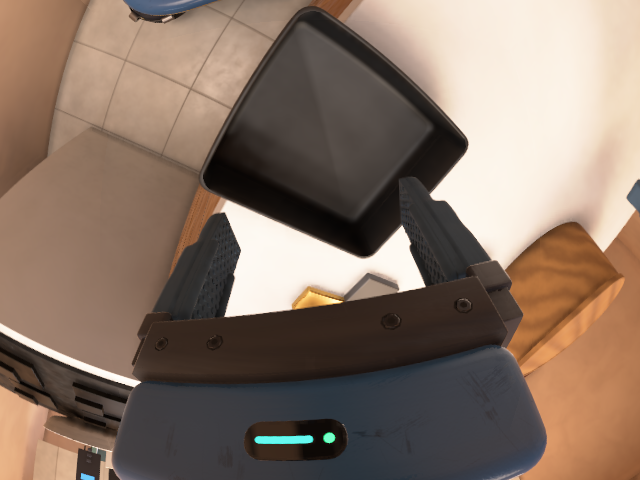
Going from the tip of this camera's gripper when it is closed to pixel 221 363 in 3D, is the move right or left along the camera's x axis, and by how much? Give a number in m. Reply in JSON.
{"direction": "left", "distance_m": 0.020}

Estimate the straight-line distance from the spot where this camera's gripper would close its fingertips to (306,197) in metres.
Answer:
0.073

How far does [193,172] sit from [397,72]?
43.45 inches

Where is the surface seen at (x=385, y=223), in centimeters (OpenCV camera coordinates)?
(5.1, -1.3, 21.4)

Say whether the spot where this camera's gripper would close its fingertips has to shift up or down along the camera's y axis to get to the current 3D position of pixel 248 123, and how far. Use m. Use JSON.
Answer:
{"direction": "up", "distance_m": 0.067}

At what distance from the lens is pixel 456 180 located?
242mm

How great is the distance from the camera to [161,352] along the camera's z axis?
2.48 inches

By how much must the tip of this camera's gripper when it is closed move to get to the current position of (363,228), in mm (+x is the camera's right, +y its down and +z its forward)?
(40, 3, 82)

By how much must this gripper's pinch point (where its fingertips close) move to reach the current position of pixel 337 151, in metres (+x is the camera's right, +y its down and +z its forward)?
(0.016, -0.053, 0.050)

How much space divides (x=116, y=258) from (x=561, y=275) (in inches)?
34.84

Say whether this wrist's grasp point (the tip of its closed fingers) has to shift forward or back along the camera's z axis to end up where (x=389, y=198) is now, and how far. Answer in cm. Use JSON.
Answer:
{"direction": "forward", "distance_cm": 6.7}

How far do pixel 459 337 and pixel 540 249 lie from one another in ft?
1.311

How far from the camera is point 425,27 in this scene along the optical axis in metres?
0.151

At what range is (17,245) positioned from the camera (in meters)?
0.373

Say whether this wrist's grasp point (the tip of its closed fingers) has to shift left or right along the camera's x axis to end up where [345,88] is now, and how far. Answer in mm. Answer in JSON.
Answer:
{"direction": "right", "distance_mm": 21}

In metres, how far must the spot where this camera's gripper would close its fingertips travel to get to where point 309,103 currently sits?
0.083

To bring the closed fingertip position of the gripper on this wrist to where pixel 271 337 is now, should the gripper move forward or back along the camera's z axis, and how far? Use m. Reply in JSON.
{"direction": "back", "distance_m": 0.090}

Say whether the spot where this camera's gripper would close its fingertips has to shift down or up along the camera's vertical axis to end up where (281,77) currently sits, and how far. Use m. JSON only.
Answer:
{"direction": "up", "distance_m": 0.093}

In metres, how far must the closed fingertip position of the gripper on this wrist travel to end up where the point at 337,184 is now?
0.077

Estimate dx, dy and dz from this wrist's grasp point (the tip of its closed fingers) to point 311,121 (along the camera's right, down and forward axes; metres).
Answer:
(-0.003, -0.070, 0.032)
